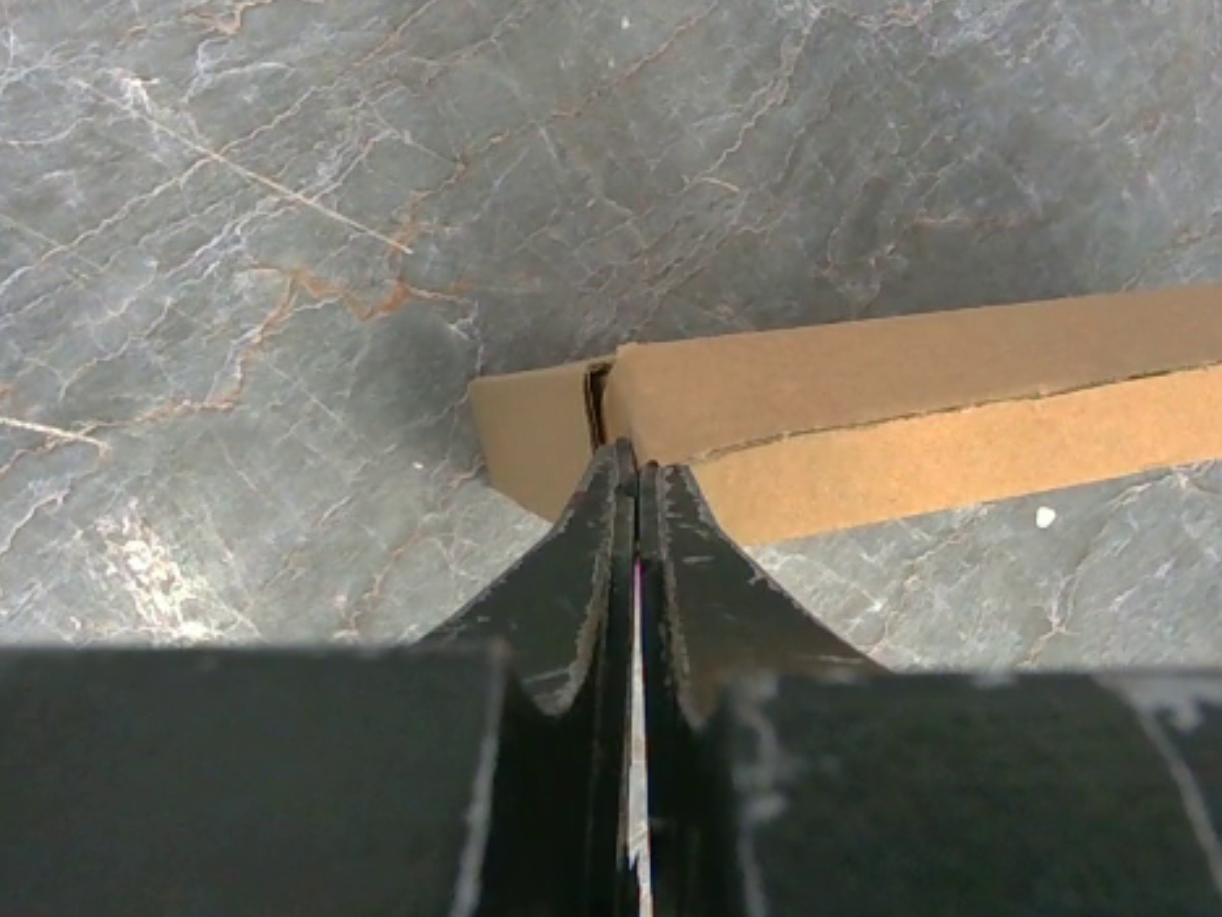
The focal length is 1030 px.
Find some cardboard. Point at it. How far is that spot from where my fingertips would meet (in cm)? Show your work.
Where the fingertips would meet: at (637, 476), depth: about 14.9 cm
Cardboard: at (849, 424), depth: about 14.4 cm
Forward = object depth - fingertip depth = 14.4 - 14.9 = -0.5 cm
Right of the fingertips: about 3.0 cm
Down from the fingertips: about -0.8 cm
Total distance = sqrt(forward^2 + right^2 + down^2) = sqrt((-0.5)^2 + 3.0^2 + (-0.8)^2) = 3.1 cm
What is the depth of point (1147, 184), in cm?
34.7
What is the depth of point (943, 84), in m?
0.325
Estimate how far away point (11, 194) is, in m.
0.248
